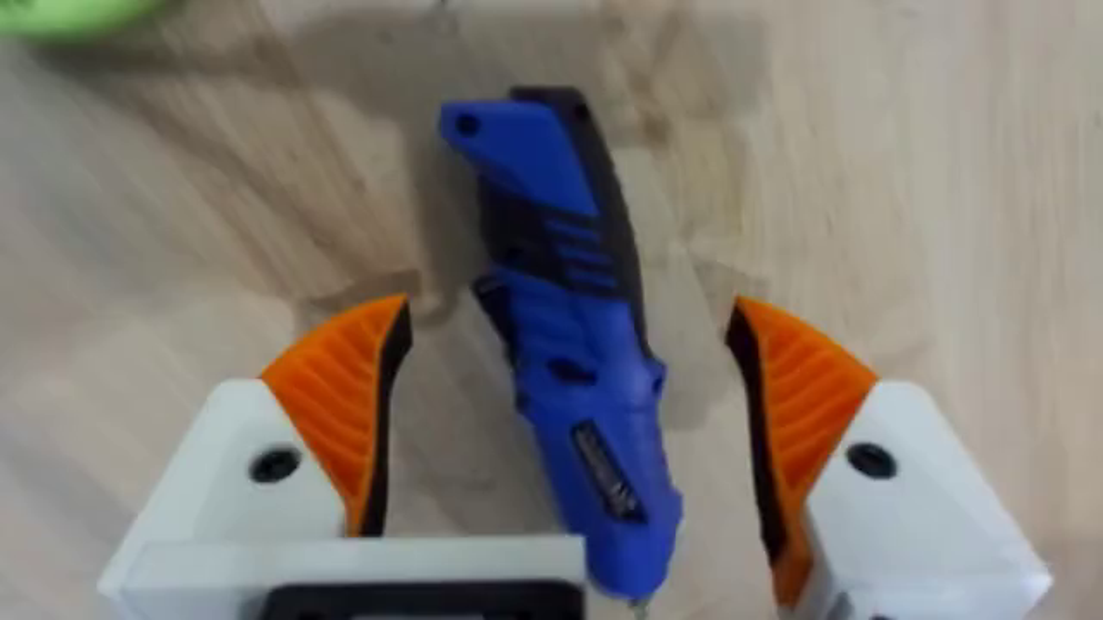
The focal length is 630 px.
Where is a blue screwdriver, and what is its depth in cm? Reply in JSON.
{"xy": [560, 328], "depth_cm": 20.2}
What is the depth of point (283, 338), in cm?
22.4
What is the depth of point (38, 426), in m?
0.22
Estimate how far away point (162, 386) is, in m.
0.22
